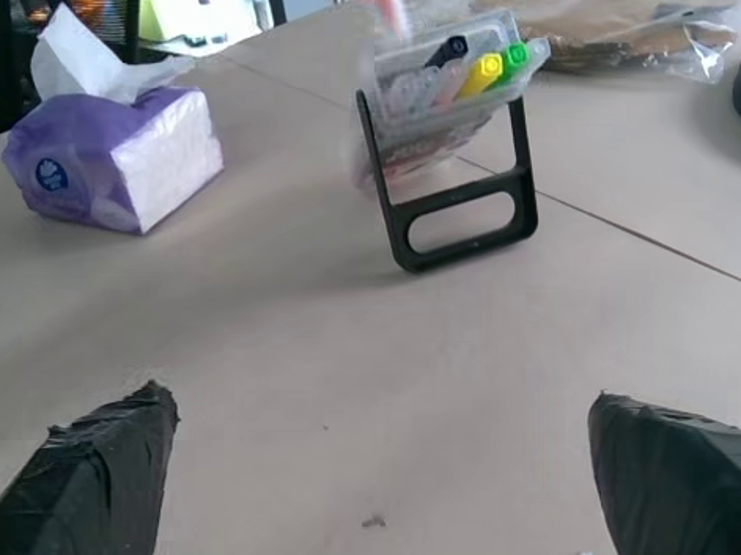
What's the minimum gripper opening that fits around the purple tissue pack? Use inches. about 3.2 inches
Please tell me the depth of the purple tissue pack as seen from the camera. Use inches. about 14.3 inches
Check the length of the purple tissue pack. Use inches. about 5.6 inches
distance from the purple tissue pack at (95, 161) to the pen holder at (515, 183)? Use inches. about 9.4 inches
The pen holder — depth? Use inches. about 11.2 inches
